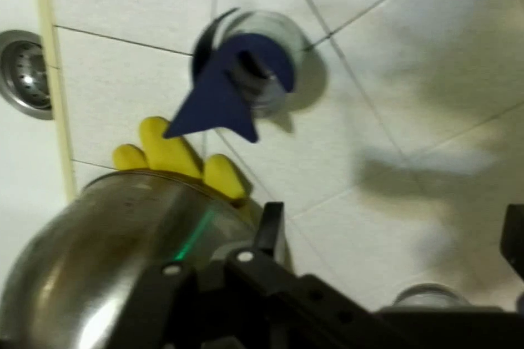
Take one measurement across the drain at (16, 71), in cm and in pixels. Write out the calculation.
Physical size ≈ 9.6 cm
Edges: (10, 29), (22, 113)
Size in the image = √((22 − 10)² + (113 − 29)²) = 85 px
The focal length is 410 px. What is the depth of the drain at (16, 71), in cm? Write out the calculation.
Distance = focal length × physical size ÷ size in the image = 410 × 9.6 ÷ 85 = 46.3 cm
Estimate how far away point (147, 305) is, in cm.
9.4
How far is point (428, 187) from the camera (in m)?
0.318
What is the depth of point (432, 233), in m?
0.341
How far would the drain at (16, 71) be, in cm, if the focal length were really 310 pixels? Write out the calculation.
Distance = focal length × physical size ÷ size in the image = 310 × 9.6 ÷ 85 = 35.0 cm
